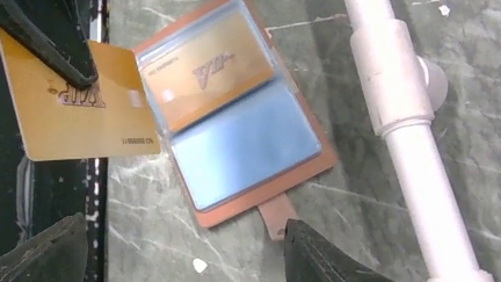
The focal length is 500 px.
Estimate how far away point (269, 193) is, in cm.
34.5
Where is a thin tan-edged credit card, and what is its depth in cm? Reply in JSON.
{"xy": [95, 122], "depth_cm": 20.8}
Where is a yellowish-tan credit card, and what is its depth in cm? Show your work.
Pixel: (208, 71)
Opposite edges: (188, 40), (224, 104)
Apparent size = √((224 − 188)² + (104 − 40)²) = 73 px
True size ≈ 5.5 cm
Depth = focal length × true size ÷ apparent size = 500 × 5.5 ÷ 73 = 37.7 cm
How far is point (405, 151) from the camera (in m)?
0.279
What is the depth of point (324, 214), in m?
0.340
